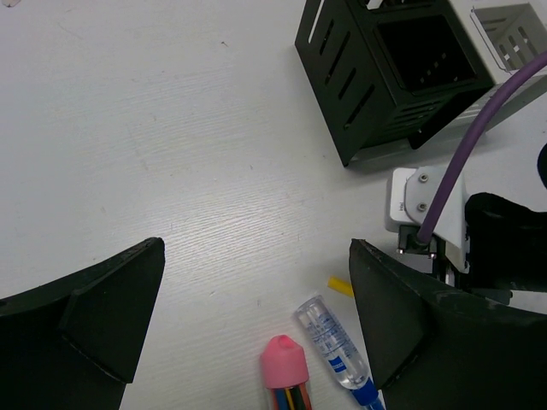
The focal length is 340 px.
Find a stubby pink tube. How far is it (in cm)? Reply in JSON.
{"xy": [287, 369], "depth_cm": 29.4}
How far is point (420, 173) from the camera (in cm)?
21.4
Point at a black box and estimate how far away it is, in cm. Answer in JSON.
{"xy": [389, 81], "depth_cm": 29.1}
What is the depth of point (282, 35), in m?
0.454
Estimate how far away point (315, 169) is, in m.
0.401
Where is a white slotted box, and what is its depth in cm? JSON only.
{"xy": [511, 26], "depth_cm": 36.6}
